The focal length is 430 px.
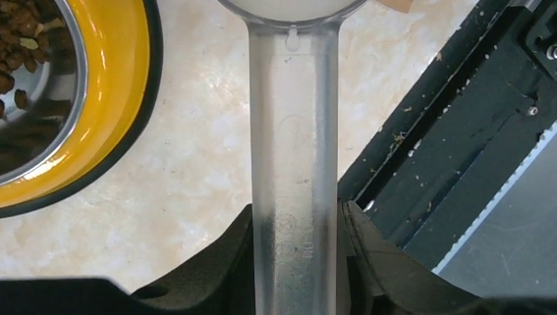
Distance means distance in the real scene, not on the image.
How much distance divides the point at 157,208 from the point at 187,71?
0.336 feet

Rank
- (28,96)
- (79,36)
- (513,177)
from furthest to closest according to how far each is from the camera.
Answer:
(513,177) → (28,96) → (79,36)

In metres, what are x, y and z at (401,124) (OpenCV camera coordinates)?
(0.104, -0.028, 0.352)

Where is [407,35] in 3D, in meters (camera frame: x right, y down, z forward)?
(0.098, -0.092, 0.315)

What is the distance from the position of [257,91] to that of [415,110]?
0.867 ft

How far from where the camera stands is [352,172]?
13.96 inches

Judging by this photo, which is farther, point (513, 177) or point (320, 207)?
point (513, 177)

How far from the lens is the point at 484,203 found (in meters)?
0.403

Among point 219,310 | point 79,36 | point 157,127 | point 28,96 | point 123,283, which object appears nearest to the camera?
point 219,310

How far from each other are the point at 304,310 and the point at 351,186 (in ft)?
0.817

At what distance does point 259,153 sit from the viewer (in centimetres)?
11.9

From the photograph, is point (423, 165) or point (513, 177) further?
point (513, 177)

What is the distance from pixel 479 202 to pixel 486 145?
60 millimetres

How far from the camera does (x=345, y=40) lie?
0.302 m

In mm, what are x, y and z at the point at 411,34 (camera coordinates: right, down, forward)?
(101, -93, 316)

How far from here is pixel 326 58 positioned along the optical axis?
112 millimetres

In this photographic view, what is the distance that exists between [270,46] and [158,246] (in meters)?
0.251

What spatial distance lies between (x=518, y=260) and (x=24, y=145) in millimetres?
474

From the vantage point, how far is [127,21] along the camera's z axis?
0.783 feet

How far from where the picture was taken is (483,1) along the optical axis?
0.328 m

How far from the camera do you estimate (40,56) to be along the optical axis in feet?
0.799

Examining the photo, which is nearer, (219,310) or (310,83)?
(219,310)

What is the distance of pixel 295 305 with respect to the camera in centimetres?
12.0
